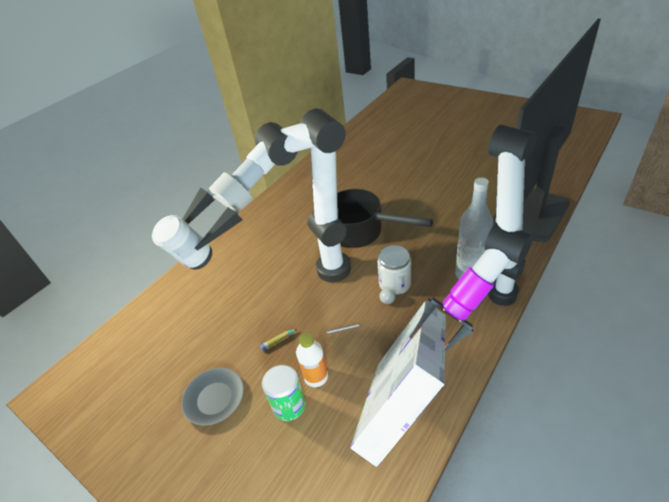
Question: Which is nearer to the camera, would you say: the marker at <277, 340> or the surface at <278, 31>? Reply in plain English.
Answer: The marker at <277, 340> is nearer.

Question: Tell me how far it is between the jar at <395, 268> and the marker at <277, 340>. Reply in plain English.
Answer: Approximately 34cm.

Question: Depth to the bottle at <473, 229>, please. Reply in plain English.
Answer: Estimated at 108cm.

